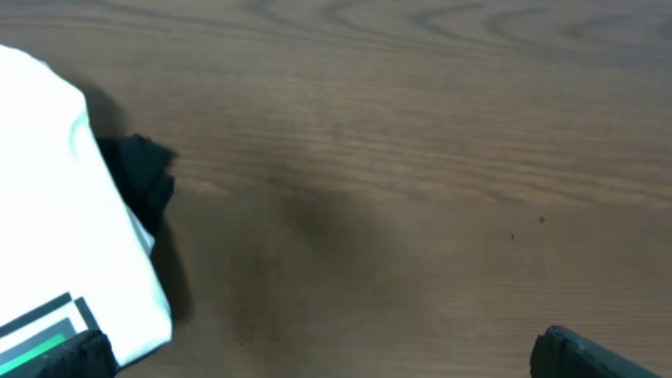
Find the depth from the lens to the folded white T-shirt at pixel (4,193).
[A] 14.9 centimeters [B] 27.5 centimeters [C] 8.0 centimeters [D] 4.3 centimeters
B

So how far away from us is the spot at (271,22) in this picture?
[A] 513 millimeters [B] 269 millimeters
A

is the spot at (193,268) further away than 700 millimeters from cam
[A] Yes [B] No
B

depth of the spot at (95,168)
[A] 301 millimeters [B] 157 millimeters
A

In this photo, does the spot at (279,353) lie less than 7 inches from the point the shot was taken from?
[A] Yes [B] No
B

